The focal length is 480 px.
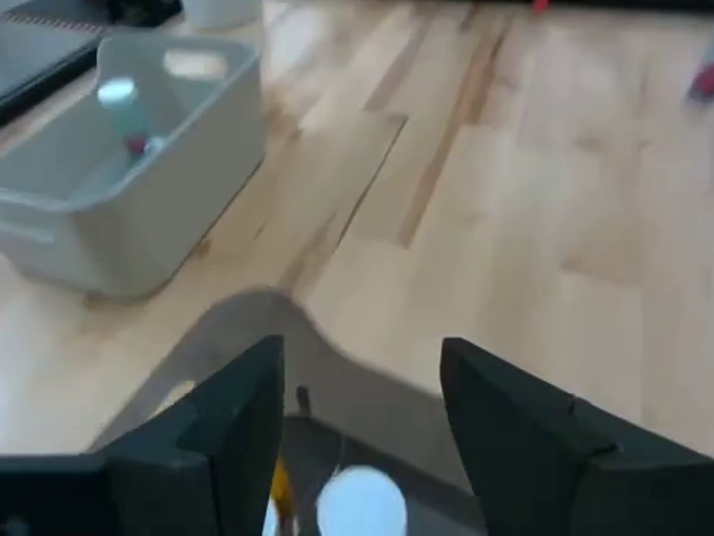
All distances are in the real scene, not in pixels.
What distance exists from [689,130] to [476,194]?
187 mm

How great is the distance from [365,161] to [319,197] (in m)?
0.054

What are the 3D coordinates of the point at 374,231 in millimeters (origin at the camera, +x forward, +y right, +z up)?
(322, 11, 24)

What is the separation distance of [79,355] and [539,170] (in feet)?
1.080

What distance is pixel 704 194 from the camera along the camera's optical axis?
1.108 feet

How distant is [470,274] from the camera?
0.967 ft

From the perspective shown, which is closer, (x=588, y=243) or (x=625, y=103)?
(x=588, y=243)

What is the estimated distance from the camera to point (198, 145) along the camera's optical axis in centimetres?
28.0

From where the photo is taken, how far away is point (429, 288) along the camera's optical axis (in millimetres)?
289

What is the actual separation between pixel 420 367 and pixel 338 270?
0.269 ft

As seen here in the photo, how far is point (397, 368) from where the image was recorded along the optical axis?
252mm

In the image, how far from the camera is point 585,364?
25.3 centimetres

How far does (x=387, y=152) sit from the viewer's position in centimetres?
38.3

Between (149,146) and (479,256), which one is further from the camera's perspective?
(149,146)

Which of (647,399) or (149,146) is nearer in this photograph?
(647,399)

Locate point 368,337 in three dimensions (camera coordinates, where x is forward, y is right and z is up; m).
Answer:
(0.266, 0.006, -0.038)

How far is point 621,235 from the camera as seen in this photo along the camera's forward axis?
31.4 centimetres
